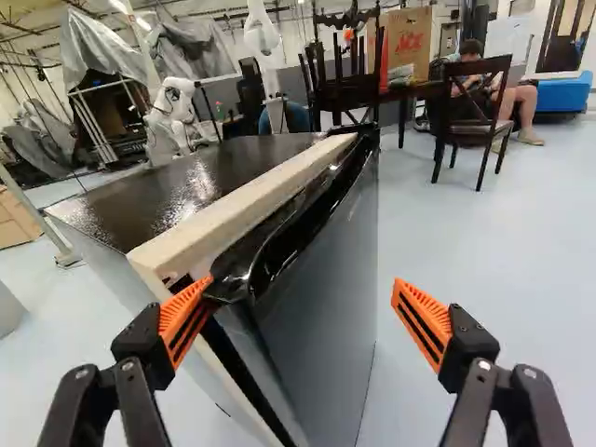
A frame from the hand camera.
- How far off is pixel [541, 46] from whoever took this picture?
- About 487 centimeters.
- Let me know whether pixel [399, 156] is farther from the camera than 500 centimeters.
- No.
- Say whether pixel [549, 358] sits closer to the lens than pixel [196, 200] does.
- No.
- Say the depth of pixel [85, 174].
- About 525 centimeters.
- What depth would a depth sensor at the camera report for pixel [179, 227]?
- About 21 centimeters.
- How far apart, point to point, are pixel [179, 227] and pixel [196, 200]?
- About 6 centimeters.
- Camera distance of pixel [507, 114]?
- About 229 centimeters.
